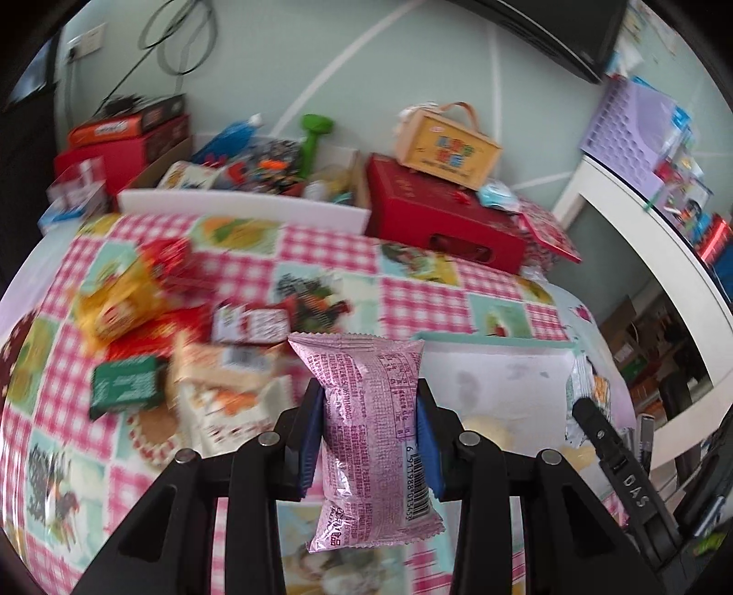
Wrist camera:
**How much larger is the depth of the point at <378, 85> than that of the point at <439, 278>? I need it in metres.**
From the viewpoint, the point at <378, 85> is farther than the point at <439, 278> by approximately 0.09 m.

**What's the distance between the point at <439, 278> and the point at <378, 85>? I need it in metres.**
Going straight from the point at <439, 278> to the point at <378, 85> covers 0.47 m.

**For the point at <298, 552> and the point at <303, 93>, whose distance to the camera is larger?**
Depth comparison of the point at <298, 552> and the point at <303, 93>: the farther is the point at <303, 93>.

**Of the point at <265, 462> and the point at <403, 455>, which sits deeper in the scene?**
When the point at <265, 462> and the point at <403, 455> are compared by camera distance, the farther is the point at <403, 455>.

**From the camera, how far is the point at <555, 303>? I need it in metres.**
In camera coordinates, the point at <555, 303> has a depth of 0.45 m.

